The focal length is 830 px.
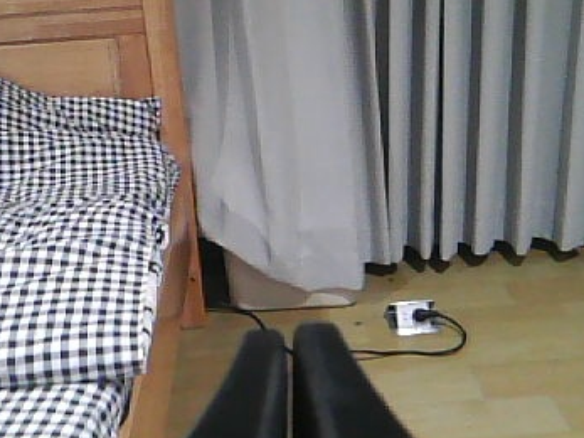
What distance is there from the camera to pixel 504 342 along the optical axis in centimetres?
197.5

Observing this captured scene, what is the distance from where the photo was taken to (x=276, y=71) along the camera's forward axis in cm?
196.4

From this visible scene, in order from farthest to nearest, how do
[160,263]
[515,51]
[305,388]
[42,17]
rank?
[515,51]
[42,17]
[160,263]
[305,388]

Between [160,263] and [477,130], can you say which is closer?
[160,263]

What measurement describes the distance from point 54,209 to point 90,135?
17.85 inches

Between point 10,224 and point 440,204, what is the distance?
1.264 meters

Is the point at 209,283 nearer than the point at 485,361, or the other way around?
the point at 485,361

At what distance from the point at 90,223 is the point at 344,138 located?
2.946ft

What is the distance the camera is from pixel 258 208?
202.2cm

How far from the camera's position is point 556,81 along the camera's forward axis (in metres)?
2.175

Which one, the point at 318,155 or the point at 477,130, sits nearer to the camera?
the point at 318,155

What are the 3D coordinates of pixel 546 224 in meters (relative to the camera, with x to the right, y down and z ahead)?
(0.707, 0.016, 2.337)

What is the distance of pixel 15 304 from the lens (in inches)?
41.60

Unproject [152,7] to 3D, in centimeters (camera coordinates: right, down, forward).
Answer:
(-30.4, -46.1, 180.5)

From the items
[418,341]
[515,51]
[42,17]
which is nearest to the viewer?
[42,17]

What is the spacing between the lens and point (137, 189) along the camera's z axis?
60.26 inches

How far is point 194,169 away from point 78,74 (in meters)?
0.350

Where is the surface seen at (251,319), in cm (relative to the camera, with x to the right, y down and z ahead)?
(-10.0, 25.3, 212.4)

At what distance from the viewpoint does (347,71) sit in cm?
198.9

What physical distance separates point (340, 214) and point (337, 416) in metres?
1.970

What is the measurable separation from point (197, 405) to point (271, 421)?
1.752m

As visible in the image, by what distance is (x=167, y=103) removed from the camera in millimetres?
1883

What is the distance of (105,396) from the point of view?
3.329 feet
